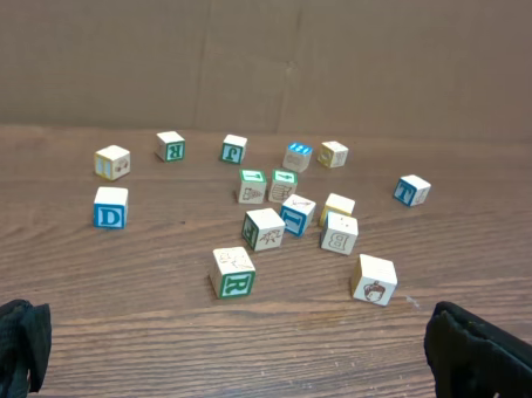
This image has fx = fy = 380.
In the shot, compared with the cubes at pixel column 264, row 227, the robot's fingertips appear lower.
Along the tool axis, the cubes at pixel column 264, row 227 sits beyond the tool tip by 24.6 cm.
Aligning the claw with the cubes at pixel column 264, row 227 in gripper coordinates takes 3.9 cm right and 12.6 cm down.
